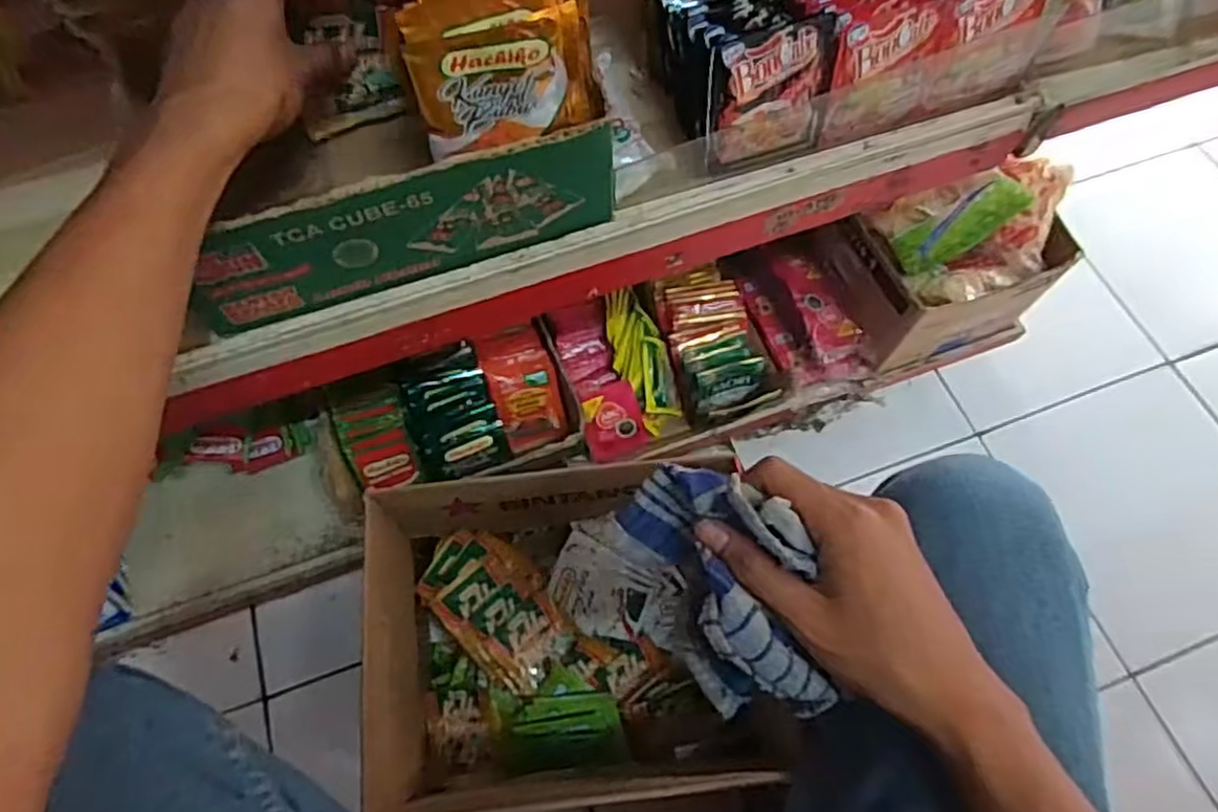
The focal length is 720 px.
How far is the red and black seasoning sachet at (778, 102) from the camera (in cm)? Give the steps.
Edges: (831, 18), (718, 170)
Actual span ≈ 11.7 cm
Span in pixels = √((831 − 718)² + (170 − 18)²) = 189 px
Distance = focal length × actual span ÷ span in pixels = 720 × 11.7 ÷ 189 = 44.6 cm
